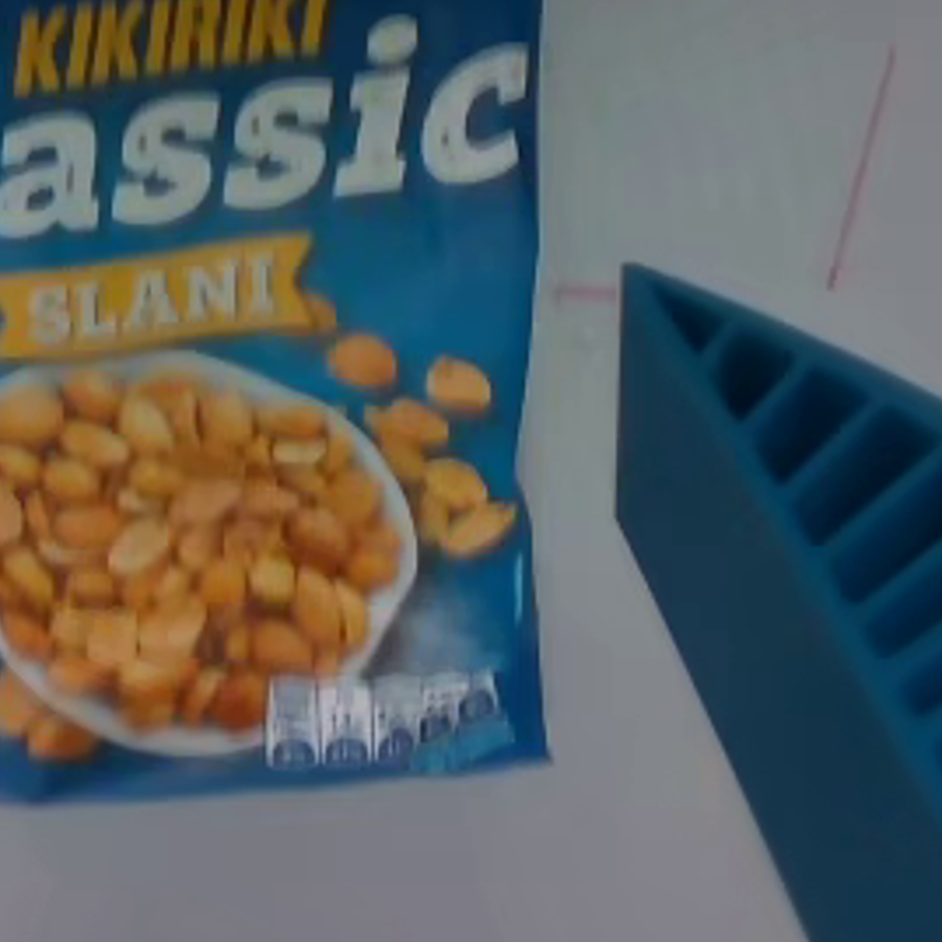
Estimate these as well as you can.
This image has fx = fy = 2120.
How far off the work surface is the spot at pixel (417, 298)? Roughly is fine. about 44 millimeters
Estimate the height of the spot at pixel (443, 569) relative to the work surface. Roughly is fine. about 35 millimeters
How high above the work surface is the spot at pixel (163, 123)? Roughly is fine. about 38 millimeters
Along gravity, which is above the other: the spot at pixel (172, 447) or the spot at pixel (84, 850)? the spot at pixel (172, 447)
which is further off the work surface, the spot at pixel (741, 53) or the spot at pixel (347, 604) the spot at pixel (347, 604)
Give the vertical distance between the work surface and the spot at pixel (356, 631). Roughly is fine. about 32 millimeters
